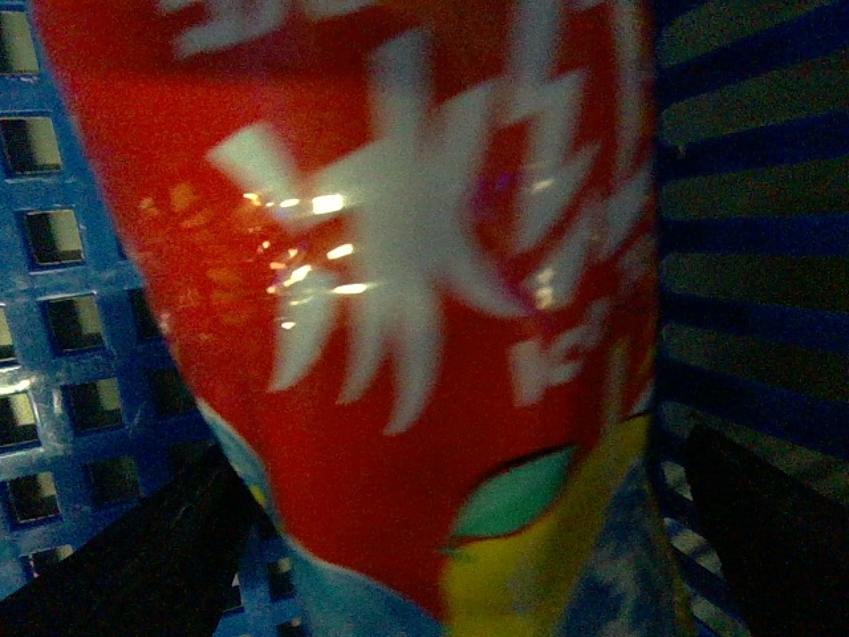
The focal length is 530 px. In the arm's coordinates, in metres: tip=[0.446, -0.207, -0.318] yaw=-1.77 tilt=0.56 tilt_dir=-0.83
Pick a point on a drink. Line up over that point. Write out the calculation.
Drink: at (398, 266)
Going straight down, the gripper lands at: (466, 443)
Offset right in the image ≈ -0.023 m
Offset up in the image ≈ 0.032 m
Image right, in the arm's axes = (cos(yaw), sin(yaw)) = (cos(-1.77), sin(-1.77)) = (-0.198, -0.980)
Image up, in the arm's axes = (-sin(yaw), cos(yaw)) = (0.980, -0.198)
Move = offset right · image right + offset up · image up = -0.023 · (-0.198, -0.980) + 0.032 · (0.980, -0.198) = (0.036, 0.016) m
New position = tip + move = (0.446, -0.207) + (0.036, 0.016) = (0.482, -0.191) m
Distance to move = √(0.036² + 0.016²) = 0.039 m
Lined up to begin with (within 0.02 m)? 0.039 ≥ 0.02, so no
